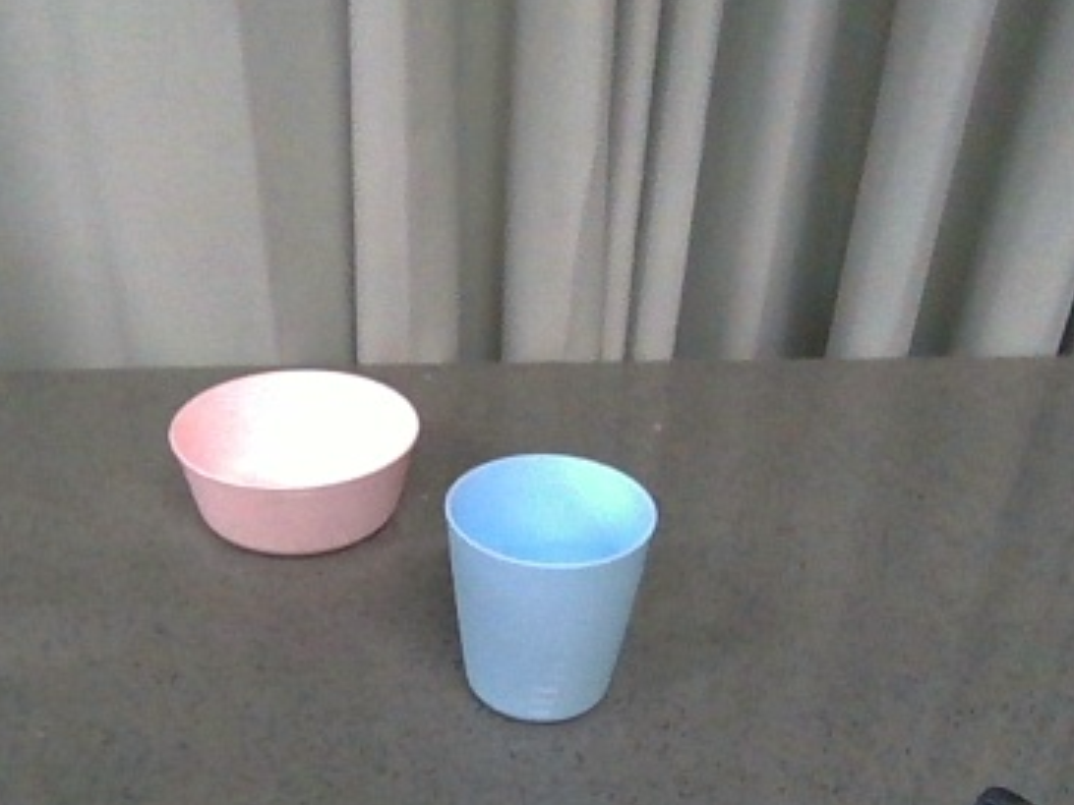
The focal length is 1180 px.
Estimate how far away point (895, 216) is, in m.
0.690
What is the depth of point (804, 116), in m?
0.663
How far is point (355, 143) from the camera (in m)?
0.658
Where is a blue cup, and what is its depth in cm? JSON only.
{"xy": [547, 532], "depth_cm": 47.3}
